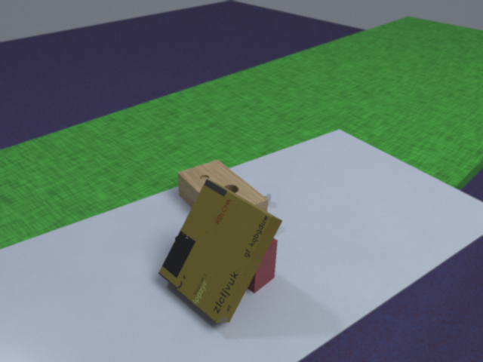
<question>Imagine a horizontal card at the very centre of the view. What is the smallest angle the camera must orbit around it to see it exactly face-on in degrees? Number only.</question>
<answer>57</answer>
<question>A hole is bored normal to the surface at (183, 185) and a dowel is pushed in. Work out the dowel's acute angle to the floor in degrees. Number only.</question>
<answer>0</answer>
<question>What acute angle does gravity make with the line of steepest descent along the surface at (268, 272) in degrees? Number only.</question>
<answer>0</answer>
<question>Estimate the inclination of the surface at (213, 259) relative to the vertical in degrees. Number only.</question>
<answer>39</answer>
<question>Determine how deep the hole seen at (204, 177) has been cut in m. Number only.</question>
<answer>0.003</answer>
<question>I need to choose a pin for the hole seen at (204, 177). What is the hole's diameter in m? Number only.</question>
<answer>0.013</answer>
